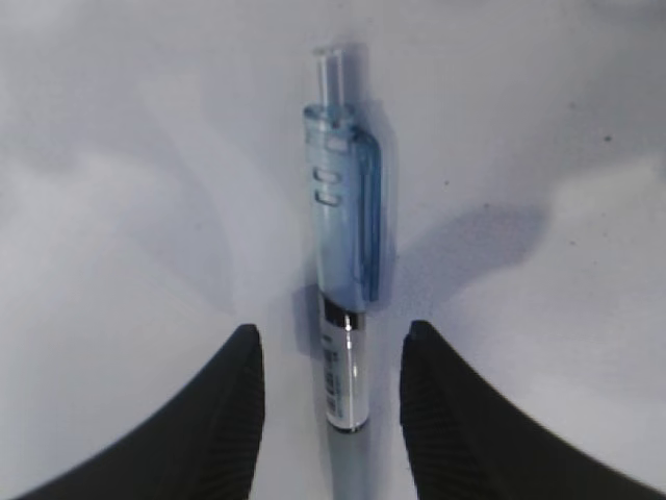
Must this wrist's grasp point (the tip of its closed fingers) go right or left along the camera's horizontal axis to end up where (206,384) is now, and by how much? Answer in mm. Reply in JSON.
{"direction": "left", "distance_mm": 21}

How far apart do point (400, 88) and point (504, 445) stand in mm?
69

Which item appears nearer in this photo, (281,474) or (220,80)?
(220,80)

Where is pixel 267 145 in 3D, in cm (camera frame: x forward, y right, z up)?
(11.2, -1.5, 1.9)

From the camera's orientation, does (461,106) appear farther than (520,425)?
Yes

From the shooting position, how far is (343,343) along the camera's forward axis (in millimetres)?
123

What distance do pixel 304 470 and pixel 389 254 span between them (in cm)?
7.9

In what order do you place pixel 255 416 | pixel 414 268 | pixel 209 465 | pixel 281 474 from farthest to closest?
pixel 281 474, pixel 414 268, pixel 255 416, pixel 209 465

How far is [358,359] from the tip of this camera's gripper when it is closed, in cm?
1.3

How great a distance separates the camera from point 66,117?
11.0 cm

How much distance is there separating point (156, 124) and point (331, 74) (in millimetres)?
39

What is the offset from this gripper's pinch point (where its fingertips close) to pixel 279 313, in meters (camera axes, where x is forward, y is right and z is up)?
(0.010, -0.013, 0.004)

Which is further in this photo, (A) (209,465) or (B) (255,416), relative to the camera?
(B) (255,416)

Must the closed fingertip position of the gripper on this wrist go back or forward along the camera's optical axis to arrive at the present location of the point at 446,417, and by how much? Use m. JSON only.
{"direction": "back", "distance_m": 0.039}

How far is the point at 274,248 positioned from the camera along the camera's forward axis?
0.404ft

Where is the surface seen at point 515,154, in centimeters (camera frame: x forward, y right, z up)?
(11.2, 3.9, 1.6)

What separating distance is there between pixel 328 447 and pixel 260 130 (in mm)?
97

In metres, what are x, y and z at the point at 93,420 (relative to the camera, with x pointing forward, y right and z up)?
(0.150, -0.070, -0.055)

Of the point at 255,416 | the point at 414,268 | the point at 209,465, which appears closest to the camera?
the point at 209,465

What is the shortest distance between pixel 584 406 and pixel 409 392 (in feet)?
0.211

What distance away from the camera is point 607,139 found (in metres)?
0.110

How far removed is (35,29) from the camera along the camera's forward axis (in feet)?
0.337

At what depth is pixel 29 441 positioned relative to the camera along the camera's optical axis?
0.155m

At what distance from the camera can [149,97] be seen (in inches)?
4.25

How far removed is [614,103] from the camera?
0.349 ft

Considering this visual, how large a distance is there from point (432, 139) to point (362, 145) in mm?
17

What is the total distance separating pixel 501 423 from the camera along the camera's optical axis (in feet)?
0.252
